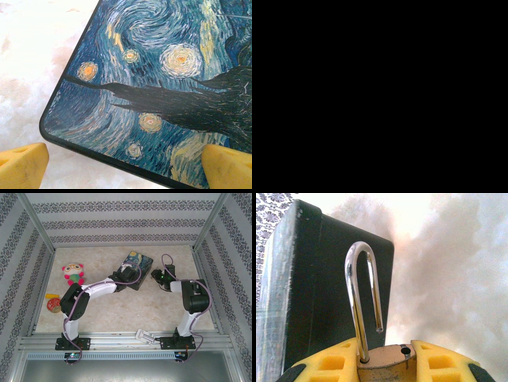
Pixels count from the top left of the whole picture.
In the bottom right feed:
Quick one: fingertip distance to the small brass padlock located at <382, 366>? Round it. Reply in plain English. The small brass padlock located at <382, 366> sits 2 cm from the gripper's fingertips.
